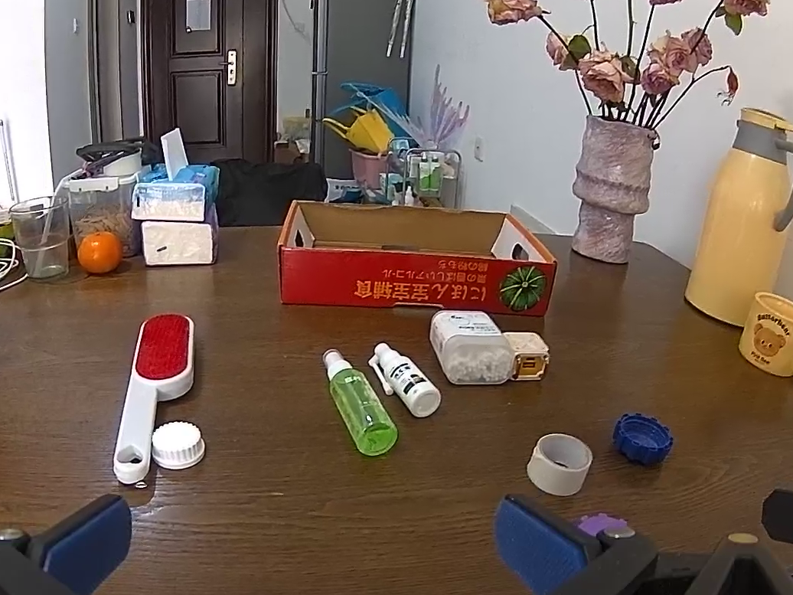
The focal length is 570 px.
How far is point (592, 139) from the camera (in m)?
0.806
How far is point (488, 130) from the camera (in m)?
2.016
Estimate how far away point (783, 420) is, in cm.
46.8
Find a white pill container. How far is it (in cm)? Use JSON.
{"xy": [467, 344], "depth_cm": 50.9}
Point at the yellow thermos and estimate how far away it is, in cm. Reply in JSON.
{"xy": [742, 222], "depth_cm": 61.4}
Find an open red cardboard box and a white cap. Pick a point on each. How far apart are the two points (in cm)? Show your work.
Open red cardboard box: at (416, 284), depth: about 65.0 cm
White cap: at (177, 446), depth: about 41.2 cm
Gap in the image plane: about 26.5 cm
Depth gap = 65.0 - 41.2 = 23.8 cm
Straight-line distance = sqrt(gap in the image plane^2 + depth gap^2) = sqrt(26.5^2 + 23.8^2) = 35.6 cm
